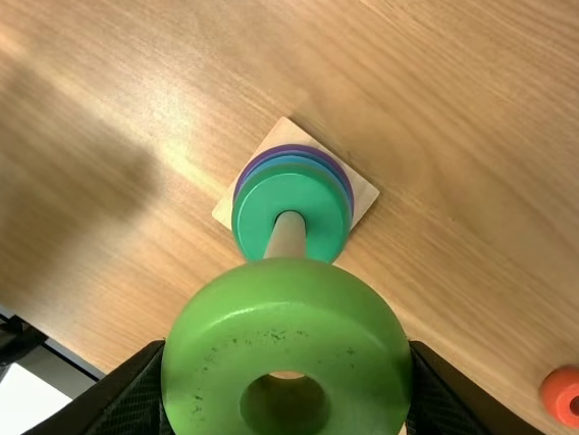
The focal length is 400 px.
camera range to the surface at (32, 378) (cm)	32.7
range the surface at (81, 349) to the surface at (16, 40) (cm)	23.7
farther of the surface at (16, 40) and the surface at (81, 349)	surface at (81, 349)
camera-to-surface at (464, 353) distance (cm)	30.5
